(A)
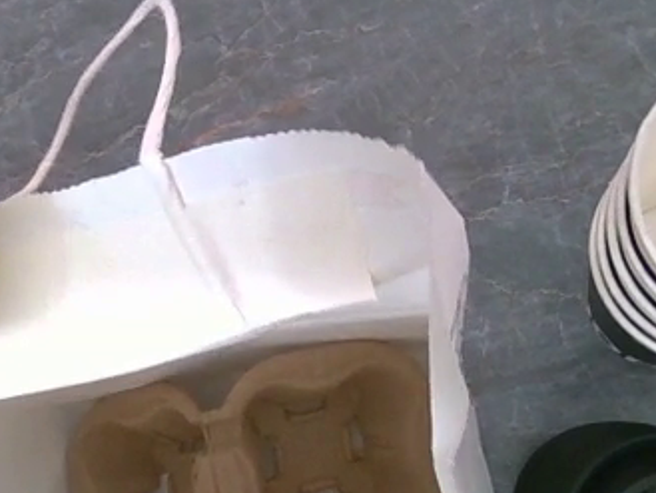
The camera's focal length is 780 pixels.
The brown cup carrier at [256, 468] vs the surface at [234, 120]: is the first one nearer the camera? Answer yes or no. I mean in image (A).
Yes
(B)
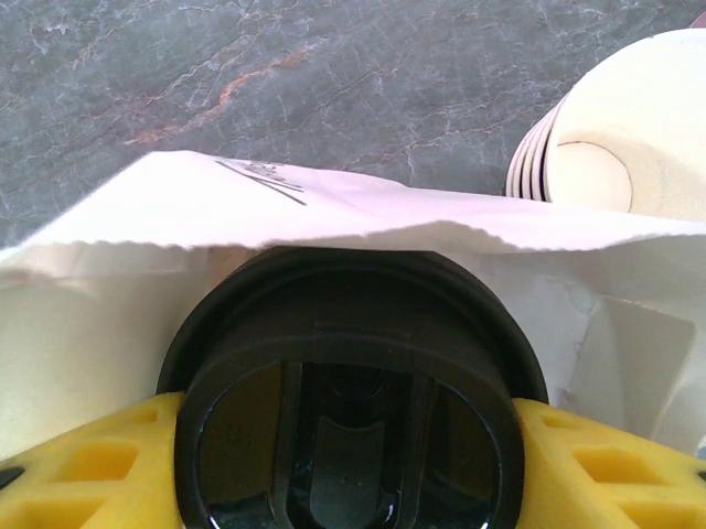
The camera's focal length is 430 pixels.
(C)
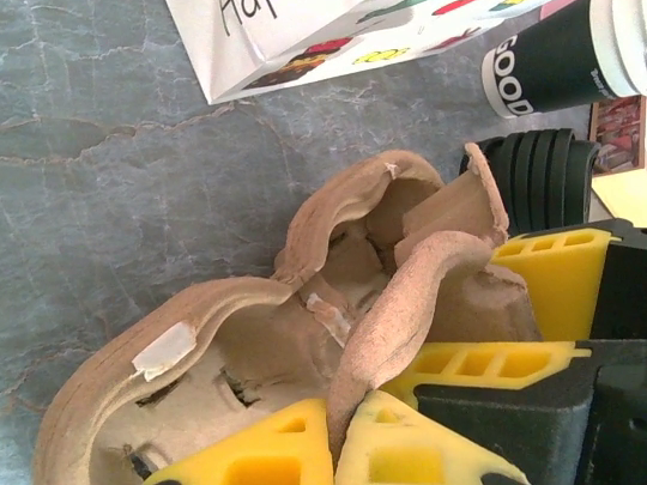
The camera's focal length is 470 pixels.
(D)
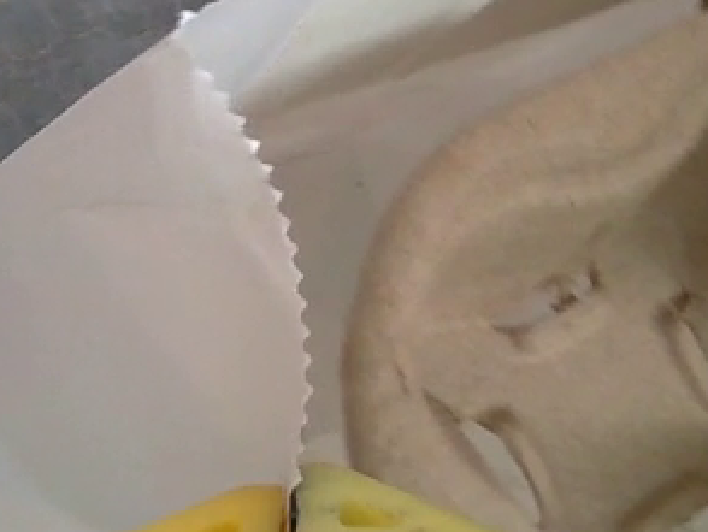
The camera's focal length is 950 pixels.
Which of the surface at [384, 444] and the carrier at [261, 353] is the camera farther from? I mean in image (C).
carrier at [261, 353]
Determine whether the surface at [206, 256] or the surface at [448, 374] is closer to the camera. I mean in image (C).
surface at [448, 374]
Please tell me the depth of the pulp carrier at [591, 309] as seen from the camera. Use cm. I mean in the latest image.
15.4
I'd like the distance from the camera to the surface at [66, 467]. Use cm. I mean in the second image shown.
6.8
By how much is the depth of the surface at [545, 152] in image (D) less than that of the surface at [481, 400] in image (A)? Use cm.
26.9
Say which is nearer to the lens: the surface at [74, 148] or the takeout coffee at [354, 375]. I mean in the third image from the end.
takeout coffee at [354, 375]
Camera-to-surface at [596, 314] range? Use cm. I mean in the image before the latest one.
15.8
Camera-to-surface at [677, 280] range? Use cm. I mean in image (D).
15.6
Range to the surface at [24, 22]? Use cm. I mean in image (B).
37.6
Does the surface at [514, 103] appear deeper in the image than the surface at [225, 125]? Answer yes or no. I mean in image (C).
Yes
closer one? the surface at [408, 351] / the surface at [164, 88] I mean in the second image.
surface at [408, 351]
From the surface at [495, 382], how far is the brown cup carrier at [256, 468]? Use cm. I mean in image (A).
12.9
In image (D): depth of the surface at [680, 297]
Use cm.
15.6
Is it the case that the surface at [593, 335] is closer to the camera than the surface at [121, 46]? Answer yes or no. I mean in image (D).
Yes
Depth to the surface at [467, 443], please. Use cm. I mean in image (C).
6.9
